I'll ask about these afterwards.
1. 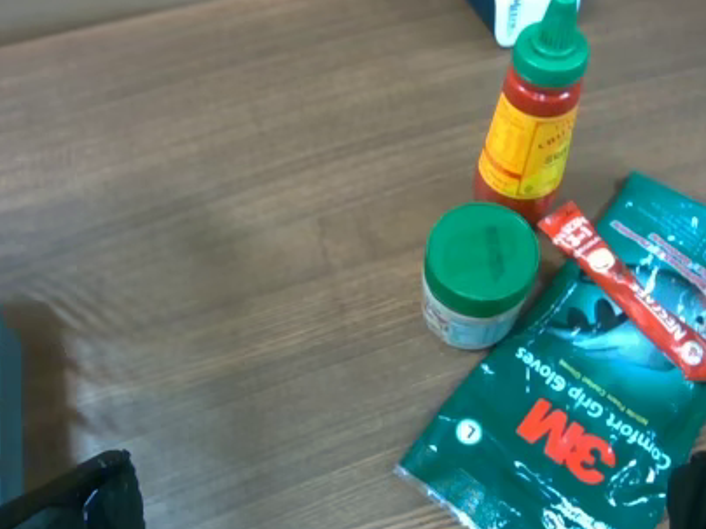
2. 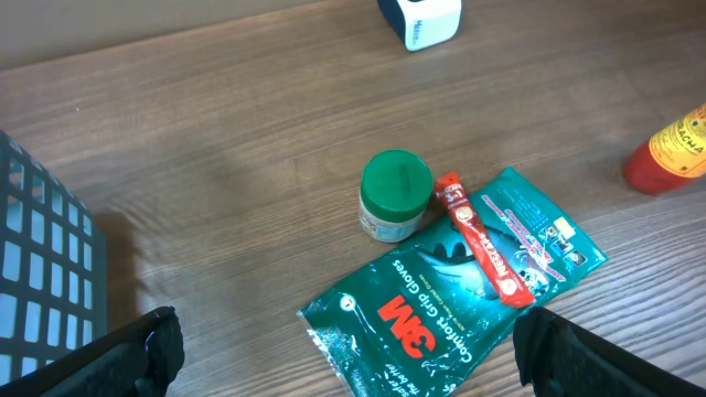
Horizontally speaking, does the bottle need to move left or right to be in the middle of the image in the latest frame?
left
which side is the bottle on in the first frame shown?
right
